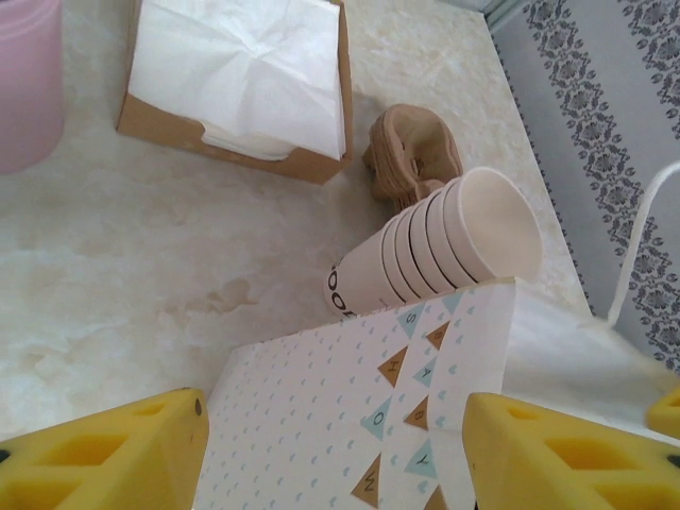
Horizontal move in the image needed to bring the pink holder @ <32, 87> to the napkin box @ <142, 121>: right.
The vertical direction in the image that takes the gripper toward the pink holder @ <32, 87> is up.
